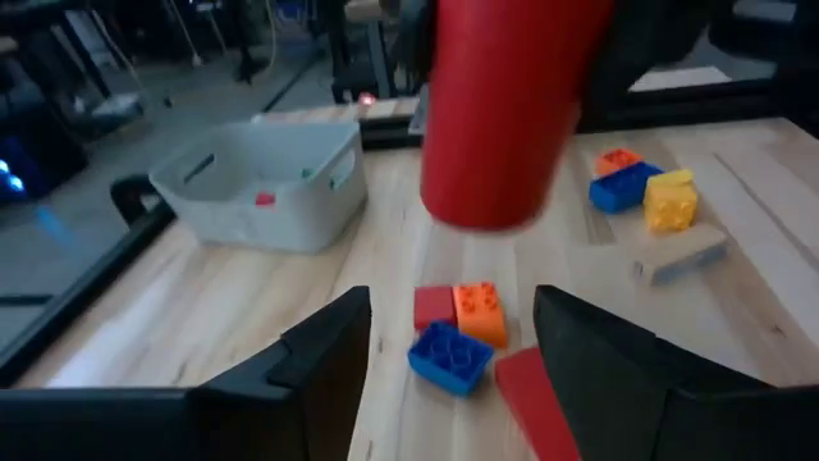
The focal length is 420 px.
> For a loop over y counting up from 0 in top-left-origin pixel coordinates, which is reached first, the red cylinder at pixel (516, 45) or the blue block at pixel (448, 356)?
the red cylinder
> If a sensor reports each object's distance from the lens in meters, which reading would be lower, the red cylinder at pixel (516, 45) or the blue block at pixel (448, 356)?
the red cylinder
